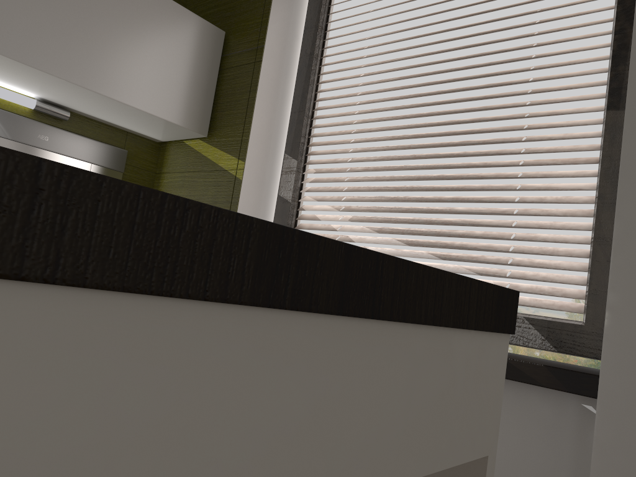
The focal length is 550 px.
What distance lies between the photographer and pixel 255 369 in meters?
0.35

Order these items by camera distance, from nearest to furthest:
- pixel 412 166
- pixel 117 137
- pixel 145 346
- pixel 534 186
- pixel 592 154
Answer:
pixel 145 346, pixel 534 186, pixel 412 166, pixel 117 137, pixel 592 154

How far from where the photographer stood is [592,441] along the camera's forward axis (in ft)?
3.77

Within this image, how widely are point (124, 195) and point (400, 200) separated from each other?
1.55 meters

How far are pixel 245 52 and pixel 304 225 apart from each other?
70cm

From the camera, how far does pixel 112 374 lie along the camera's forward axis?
0.27 meters

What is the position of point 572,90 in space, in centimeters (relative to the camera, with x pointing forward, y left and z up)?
(1172, -541, 314)

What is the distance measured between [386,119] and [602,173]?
0.73 metres

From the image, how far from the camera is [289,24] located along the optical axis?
214 centimetres

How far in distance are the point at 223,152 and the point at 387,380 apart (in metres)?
1.74

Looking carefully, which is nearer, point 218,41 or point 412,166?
point 412,166

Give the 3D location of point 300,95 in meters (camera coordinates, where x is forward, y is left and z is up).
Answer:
(2.11, 0.07, 0.54)

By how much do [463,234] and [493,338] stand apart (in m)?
1.02

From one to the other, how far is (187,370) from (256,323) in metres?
0.06

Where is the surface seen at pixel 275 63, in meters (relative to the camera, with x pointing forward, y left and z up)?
(2.09, 0.16, 0.66)

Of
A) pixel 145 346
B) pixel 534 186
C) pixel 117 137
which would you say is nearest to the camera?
pixel 145 346

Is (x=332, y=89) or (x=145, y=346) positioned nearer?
(x=145, y=346)

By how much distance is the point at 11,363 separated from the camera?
0.23 metres

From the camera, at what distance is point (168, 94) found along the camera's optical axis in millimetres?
2001

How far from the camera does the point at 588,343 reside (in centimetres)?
133

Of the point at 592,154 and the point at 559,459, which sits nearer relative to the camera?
the point at 559,459

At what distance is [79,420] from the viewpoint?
0.85 feet

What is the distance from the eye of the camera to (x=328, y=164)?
10607mm
